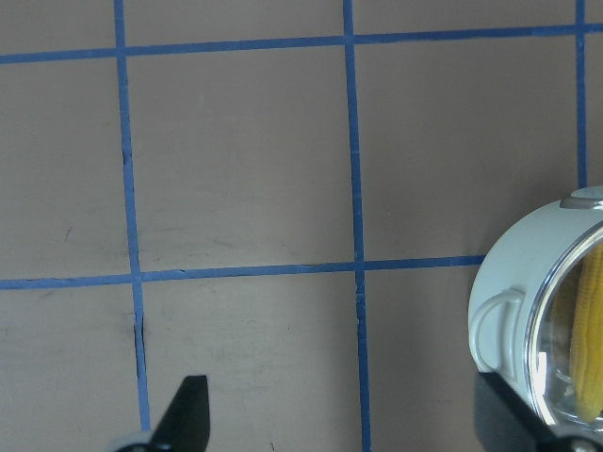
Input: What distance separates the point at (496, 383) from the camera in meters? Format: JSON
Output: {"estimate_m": 0.134}
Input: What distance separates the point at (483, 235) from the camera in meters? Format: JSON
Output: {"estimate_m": 0.465}
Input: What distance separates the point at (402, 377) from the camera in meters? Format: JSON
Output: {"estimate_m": 0.473}
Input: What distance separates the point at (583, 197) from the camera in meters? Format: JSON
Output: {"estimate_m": 0.379}
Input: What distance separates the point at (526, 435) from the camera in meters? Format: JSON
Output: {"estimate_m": 0.111}
